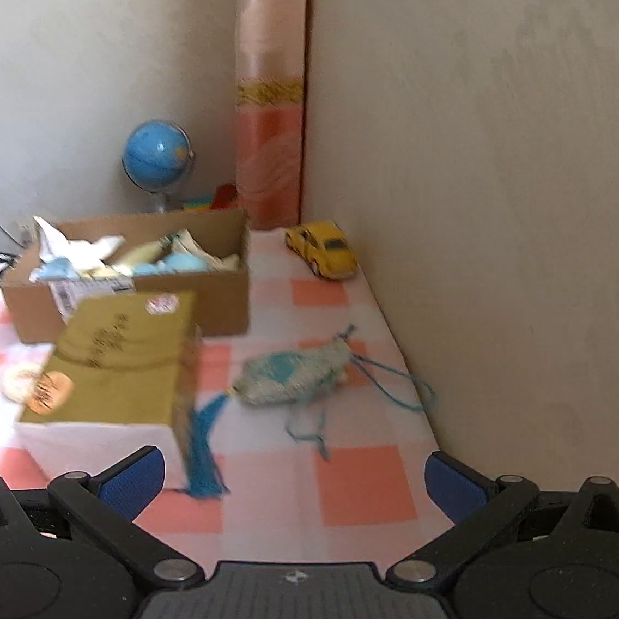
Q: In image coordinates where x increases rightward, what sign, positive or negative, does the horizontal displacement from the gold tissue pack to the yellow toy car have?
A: positive
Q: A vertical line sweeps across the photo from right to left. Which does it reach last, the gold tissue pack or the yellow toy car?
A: the gold tissue pack
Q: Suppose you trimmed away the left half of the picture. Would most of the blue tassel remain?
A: no
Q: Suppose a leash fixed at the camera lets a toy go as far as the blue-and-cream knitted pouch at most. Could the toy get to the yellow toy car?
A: no
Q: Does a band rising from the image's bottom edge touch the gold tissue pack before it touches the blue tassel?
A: no
